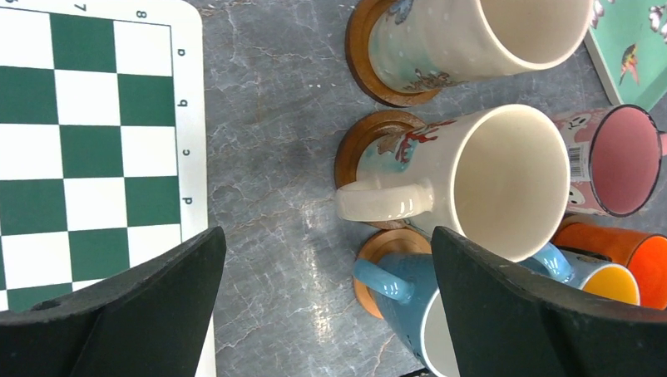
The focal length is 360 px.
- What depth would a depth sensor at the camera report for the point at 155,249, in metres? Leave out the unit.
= 0.272
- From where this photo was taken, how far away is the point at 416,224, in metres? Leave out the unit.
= 0.237
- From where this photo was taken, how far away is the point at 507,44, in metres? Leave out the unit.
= 0.247
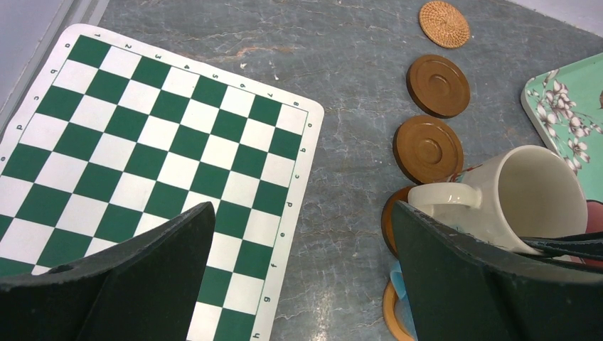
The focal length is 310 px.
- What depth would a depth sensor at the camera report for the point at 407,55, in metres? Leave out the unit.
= 0.497
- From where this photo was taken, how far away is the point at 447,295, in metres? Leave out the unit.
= 0.092
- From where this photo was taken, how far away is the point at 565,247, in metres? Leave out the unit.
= 0.217
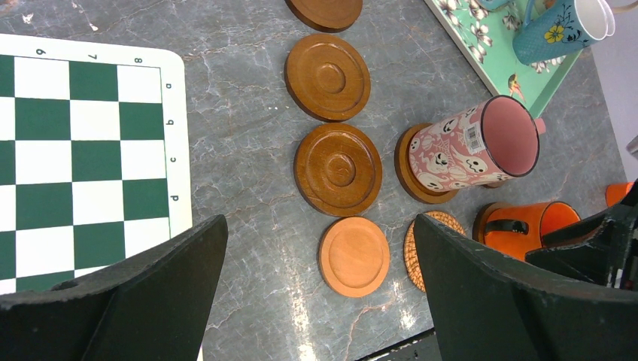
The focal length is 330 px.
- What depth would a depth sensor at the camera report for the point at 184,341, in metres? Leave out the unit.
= 0.103
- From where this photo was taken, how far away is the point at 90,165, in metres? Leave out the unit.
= 0.284
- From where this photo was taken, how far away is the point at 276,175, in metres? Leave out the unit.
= 0.353
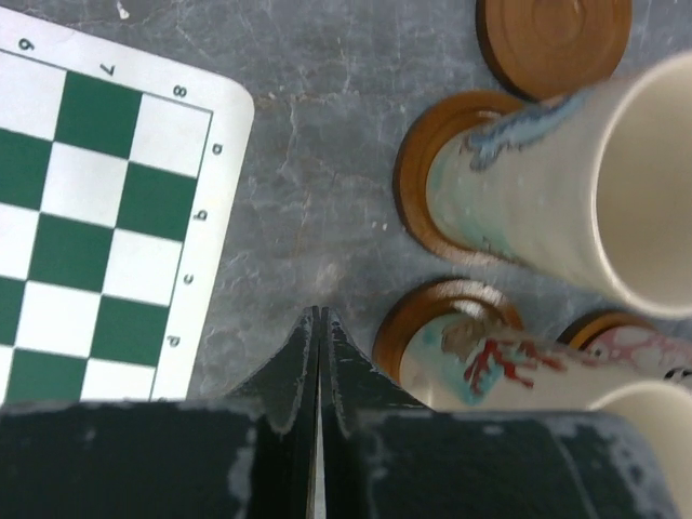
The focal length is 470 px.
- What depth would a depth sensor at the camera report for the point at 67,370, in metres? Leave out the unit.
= 0.249
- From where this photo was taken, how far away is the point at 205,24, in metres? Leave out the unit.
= 0.247
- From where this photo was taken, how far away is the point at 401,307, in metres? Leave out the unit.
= 0.298
